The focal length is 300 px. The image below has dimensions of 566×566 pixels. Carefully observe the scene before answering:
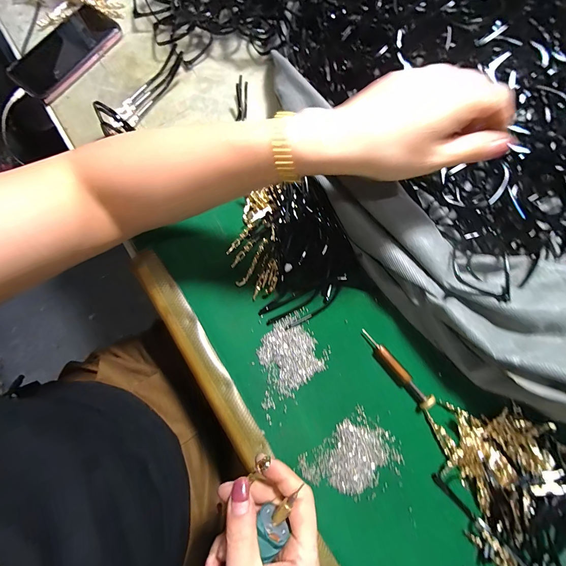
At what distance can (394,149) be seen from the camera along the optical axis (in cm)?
20.1

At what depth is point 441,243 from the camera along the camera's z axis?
286 millimetres

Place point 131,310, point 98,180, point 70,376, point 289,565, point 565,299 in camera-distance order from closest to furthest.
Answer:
1. point 289,565
2. point 98,180
3. point 565,299
4. point 70,376
5. point 131,310

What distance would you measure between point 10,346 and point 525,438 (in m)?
1.507

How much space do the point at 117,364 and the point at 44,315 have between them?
1.001 metres

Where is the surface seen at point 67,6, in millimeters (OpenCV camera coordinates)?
(-322, -414, 446)

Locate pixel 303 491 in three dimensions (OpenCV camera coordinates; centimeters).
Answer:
(1.5, 15.7, 22.4)

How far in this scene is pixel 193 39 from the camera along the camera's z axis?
43.2cm

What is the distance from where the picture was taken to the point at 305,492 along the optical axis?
22.5cm

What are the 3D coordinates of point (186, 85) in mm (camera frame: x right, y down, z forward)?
(-136, -276, 417)

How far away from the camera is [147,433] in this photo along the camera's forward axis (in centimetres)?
38.3

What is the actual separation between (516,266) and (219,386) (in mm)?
330

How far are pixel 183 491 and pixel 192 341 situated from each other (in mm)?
206

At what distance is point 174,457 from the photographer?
1.268ft

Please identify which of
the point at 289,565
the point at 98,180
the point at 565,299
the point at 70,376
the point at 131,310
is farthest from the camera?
the point at 131,310

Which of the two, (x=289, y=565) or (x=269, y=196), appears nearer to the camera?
(x=289, y=565)

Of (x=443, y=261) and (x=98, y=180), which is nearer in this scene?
(x=98, y=180)

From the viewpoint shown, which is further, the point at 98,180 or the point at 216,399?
the point at 216,399

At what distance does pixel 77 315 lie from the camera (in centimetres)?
119.8

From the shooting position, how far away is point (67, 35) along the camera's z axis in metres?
0.569

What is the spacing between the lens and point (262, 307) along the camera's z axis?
13.29 inches

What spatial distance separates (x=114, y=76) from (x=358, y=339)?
1.622 ft

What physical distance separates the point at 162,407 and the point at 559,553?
0.450m
